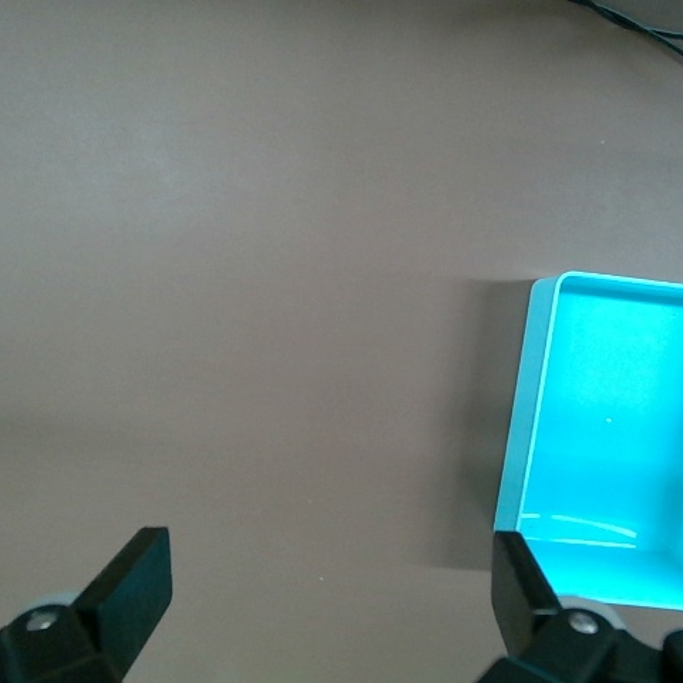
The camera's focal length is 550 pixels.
**how far to the bin at <520, 413> from the fingertips
(in cm)**
About 44.9 cm straight-line.

